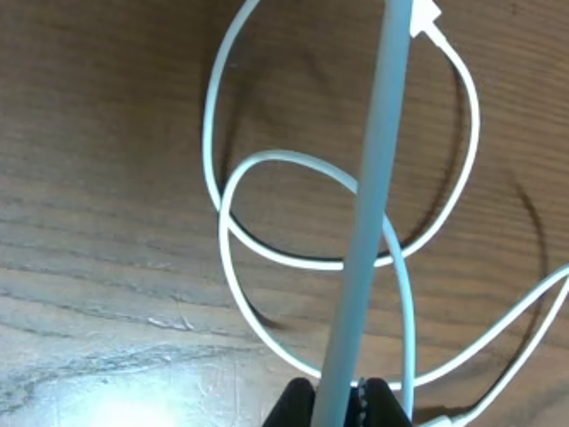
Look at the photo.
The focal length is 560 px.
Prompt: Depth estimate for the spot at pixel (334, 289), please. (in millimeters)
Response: Roughly 206 millimeters from the viewpoint.

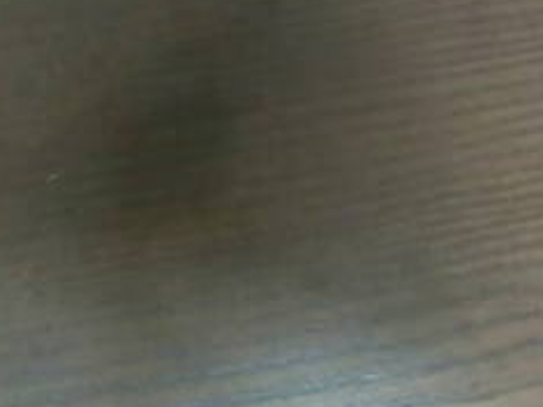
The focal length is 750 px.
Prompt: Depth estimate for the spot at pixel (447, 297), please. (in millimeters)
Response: Roughly 202 millimeters from the viewpoint.

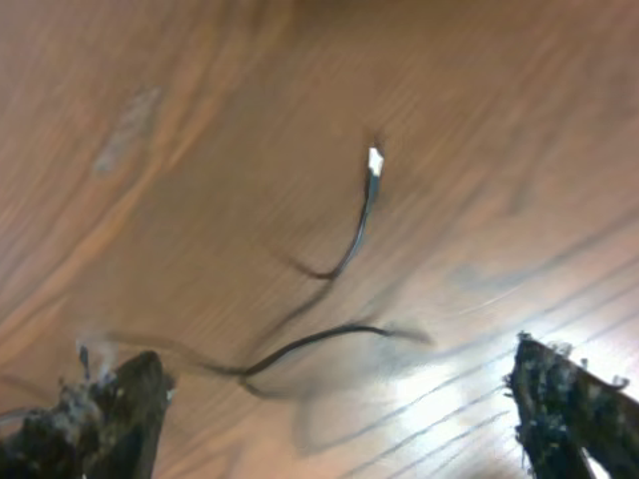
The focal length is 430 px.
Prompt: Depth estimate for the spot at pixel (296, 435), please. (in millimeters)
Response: Roughly 321 millimeters from the viewpoint.

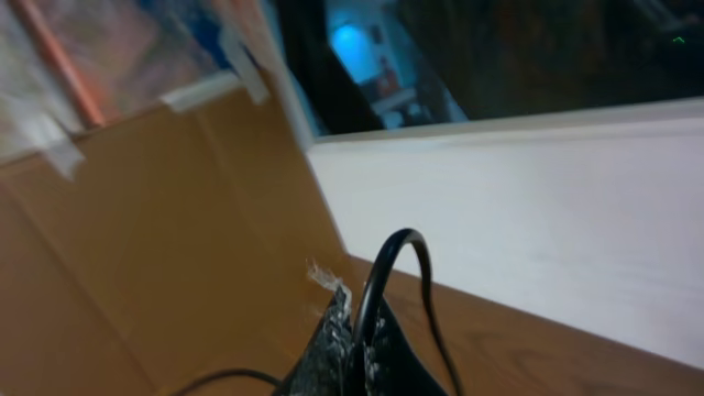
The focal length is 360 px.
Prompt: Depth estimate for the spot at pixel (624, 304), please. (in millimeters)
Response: Roughly 528 millimeters from the viewpoint.

